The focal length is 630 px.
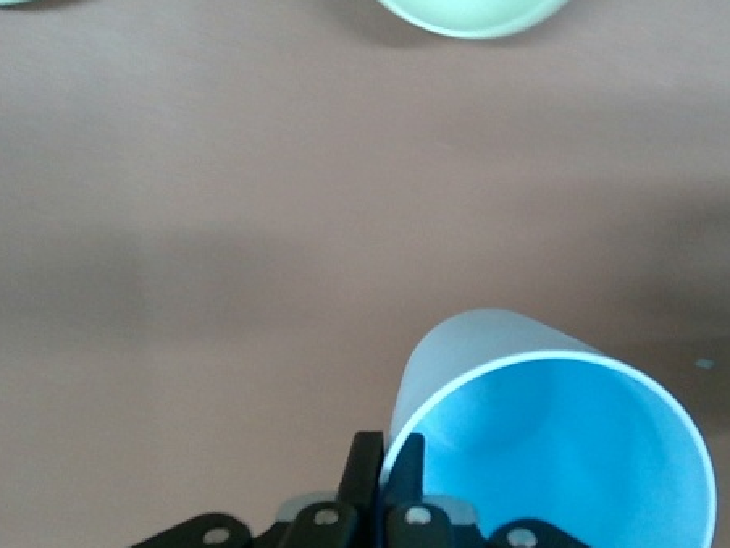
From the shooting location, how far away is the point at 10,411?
1.471ft

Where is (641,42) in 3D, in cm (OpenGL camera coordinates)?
(16.9, 14.1, -36.1)

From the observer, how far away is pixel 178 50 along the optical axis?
1.224ft

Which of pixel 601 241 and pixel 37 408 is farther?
pixel 37 408

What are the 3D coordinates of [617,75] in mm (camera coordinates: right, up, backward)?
(156, 123, -368)

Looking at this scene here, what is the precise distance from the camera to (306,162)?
1.283 feet

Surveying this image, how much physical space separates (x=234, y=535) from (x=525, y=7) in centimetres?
30.1

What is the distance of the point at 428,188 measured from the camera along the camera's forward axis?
1.290ft

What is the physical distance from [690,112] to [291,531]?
0.369 meters

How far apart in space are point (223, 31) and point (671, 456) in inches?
12.92

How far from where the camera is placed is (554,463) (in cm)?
20.2

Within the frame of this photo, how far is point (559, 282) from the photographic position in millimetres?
410

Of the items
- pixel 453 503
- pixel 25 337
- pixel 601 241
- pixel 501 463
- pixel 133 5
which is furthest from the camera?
pixel 25 337

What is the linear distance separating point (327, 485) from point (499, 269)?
20.2cm

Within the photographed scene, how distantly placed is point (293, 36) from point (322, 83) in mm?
31

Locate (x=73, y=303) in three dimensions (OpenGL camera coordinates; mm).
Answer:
(-187, -18, -423)

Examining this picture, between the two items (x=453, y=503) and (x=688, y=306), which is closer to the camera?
(x=453, y=503)

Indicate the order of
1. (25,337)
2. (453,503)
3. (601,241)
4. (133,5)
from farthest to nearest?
(25,337) > (601,241) > (133,5) > (453,503)

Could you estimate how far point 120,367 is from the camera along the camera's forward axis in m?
0.436

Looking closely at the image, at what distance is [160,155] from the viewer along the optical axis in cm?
39.2

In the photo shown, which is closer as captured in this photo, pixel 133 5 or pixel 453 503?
pixel 453 503

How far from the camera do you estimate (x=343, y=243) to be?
40.6 cm

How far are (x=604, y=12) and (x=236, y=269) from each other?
0.913ft
